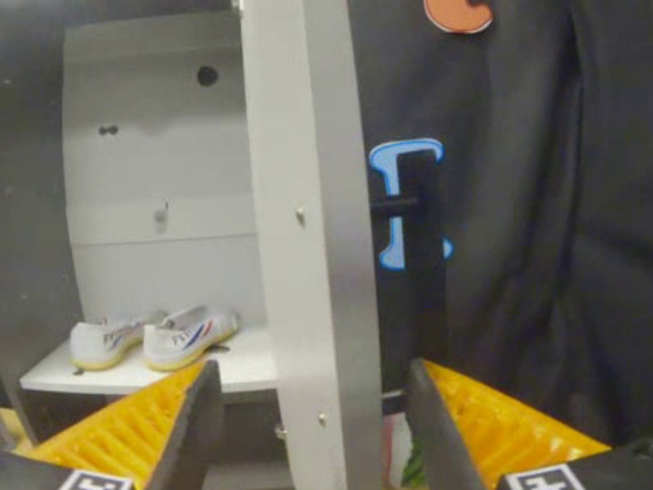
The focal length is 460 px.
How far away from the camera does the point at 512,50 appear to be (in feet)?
2.837

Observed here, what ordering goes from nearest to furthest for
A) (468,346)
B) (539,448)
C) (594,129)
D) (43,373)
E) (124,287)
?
(539,448)
(43,373)
(124,287)
(594,129)
(468,346)

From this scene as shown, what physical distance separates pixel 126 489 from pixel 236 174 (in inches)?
26.80

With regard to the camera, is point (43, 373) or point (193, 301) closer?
point (43, 373)

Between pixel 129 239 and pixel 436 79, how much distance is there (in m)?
0.710

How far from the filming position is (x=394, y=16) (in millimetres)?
883

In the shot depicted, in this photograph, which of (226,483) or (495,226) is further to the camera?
(495,226)

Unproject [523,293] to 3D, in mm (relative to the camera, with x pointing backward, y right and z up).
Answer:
(-956, 433, -132)

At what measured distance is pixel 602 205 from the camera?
82.3 cm

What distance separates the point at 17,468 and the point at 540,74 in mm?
1047

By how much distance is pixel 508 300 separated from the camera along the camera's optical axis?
0.955m

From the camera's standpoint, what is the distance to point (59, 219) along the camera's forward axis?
64.1 cm

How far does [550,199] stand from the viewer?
2.976 feet

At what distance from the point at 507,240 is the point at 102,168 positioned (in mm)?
792

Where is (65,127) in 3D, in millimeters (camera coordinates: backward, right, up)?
(-652, -432, 207)

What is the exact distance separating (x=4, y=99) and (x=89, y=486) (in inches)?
22.89

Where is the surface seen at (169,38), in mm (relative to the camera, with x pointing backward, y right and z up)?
(-667, -264, 386)

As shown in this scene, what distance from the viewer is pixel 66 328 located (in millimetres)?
625

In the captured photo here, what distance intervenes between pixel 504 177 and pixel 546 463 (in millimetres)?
906

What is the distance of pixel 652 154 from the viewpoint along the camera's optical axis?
0.686m

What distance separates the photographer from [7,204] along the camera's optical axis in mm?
472

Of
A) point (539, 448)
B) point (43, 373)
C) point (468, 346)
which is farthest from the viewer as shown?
point (468, 346)

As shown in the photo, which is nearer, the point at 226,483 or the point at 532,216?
the point at 226,483
